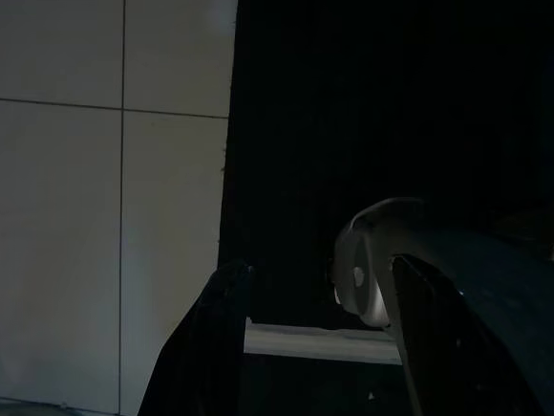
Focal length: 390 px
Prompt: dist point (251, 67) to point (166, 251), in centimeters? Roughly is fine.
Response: around 32 centimeters

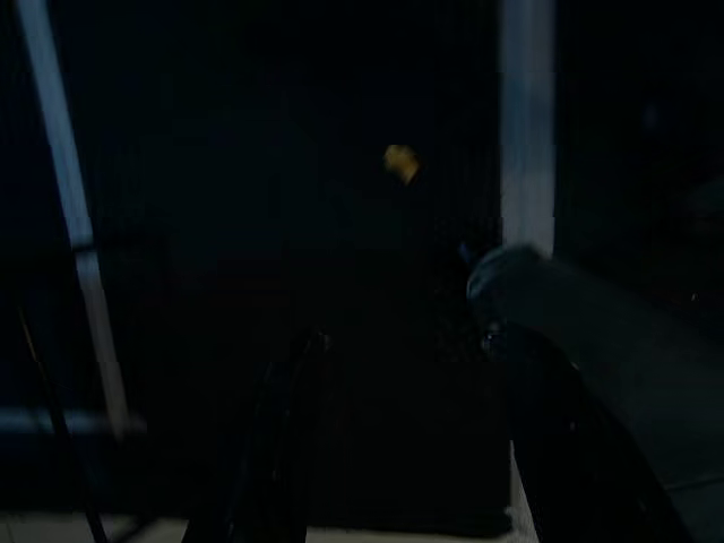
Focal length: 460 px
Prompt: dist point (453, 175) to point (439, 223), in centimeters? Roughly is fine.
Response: around 5 centimeters

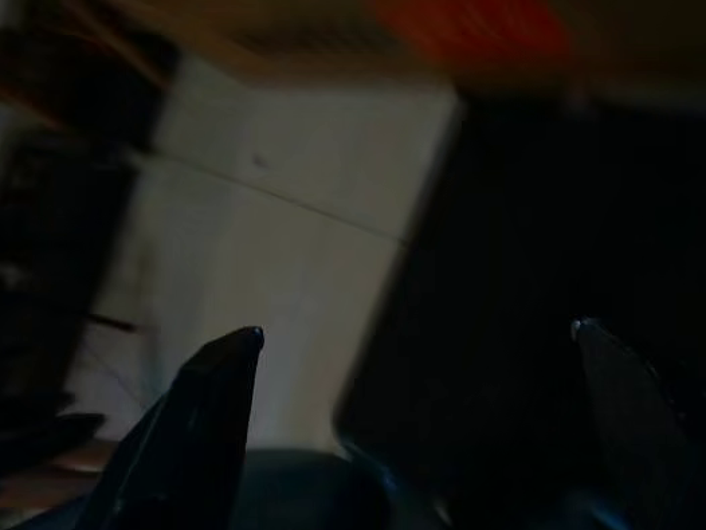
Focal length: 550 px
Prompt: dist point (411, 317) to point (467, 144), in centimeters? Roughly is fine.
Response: around 29 centimeters

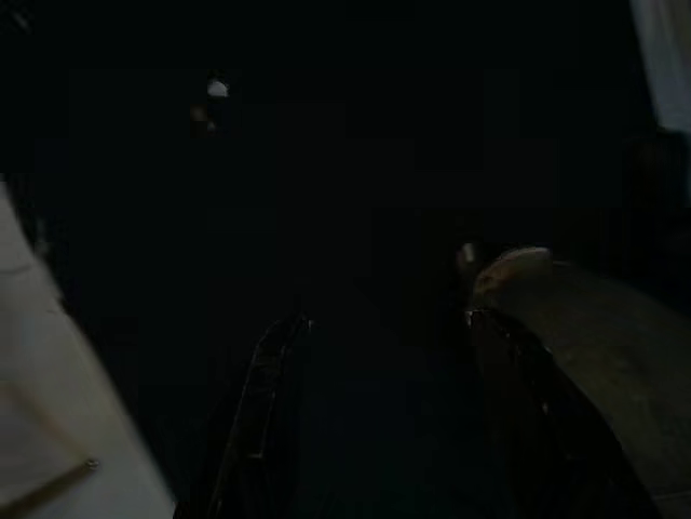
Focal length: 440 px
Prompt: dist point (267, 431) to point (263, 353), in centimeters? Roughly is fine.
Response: around 2 centimeters

